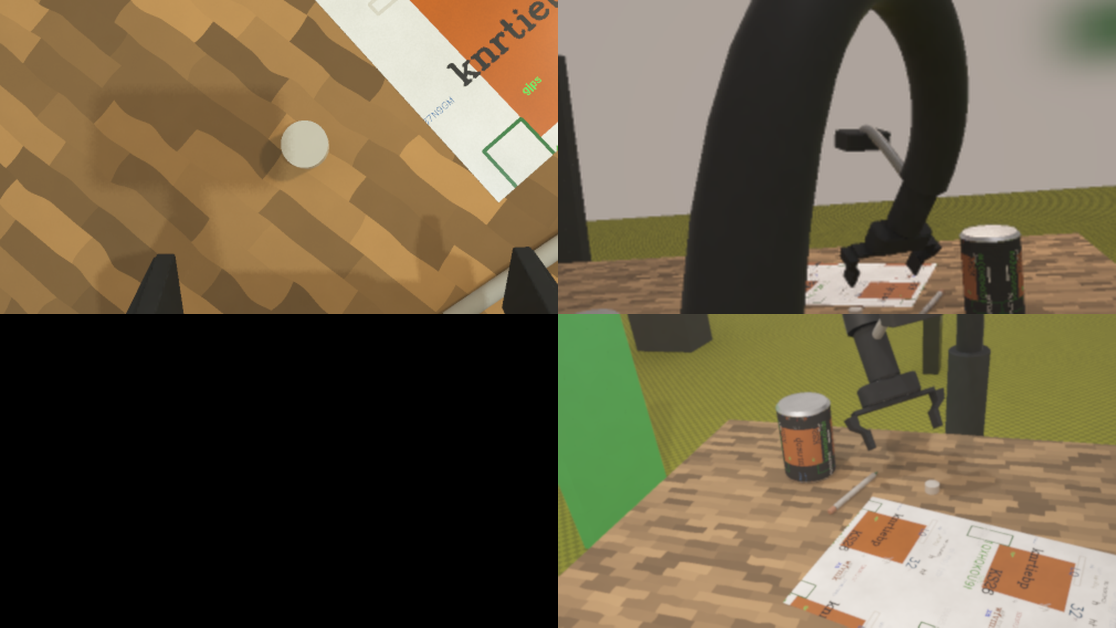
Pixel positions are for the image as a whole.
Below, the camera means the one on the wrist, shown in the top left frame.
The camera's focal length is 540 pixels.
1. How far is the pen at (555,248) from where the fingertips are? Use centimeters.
Measured at the fingertips, my distance to the pen at (555,248) is 9.7 cm.
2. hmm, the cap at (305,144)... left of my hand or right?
The cap at (305,144) is positioned to the gripper's left.
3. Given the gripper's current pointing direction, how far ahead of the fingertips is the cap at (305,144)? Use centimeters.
Looking down the gripper's axis, the fingertips are behind the cap at (305,144) by 6.8 cm.
